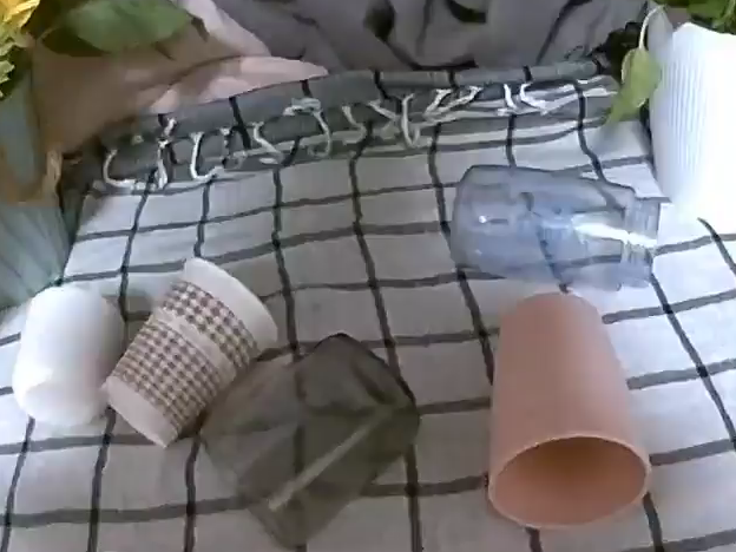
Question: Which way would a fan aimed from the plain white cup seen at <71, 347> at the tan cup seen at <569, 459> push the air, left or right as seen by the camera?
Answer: Right

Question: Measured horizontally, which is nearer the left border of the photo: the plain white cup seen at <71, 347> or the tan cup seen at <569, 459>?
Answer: The plain white cup

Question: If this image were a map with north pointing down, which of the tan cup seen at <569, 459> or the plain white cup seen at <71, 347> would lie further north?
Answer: The tan cup

